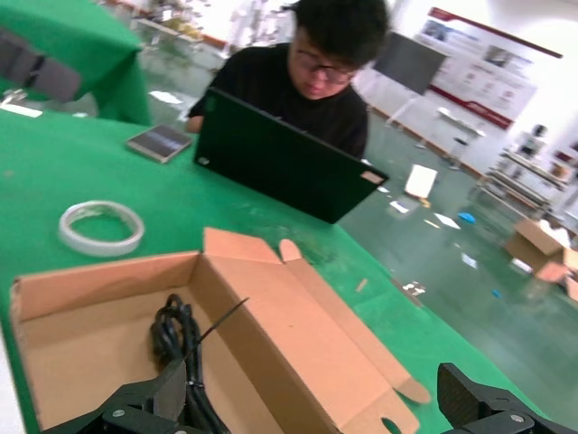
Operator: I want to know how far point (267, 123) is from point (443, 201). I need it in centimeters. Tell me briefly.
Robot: A straight line from point (267, 123) to point (443, 201) would be 433.4 centimeters long.
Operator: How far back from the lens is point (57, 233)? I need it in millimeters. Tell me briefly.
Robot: In camera coordinates, point (57, 233) has a depth of 402 millimeters.
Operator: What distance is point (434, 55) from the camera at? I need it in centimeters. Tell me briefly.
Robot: Point (434, 55) appears at a camera distance of 602.0 centimeters.
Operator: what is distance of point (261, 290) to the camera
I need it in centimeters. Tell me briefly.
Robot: From where the picture was taken, point (261, 290) is about 42.9 centimeters away.
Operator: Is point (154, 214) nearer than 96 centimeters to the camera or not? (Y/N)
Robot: Y.
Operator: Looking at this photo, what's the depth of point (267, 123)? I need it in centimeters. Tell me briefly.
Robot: In this image, the depth of point (267, 123) is roughly 56.6 centimeters.
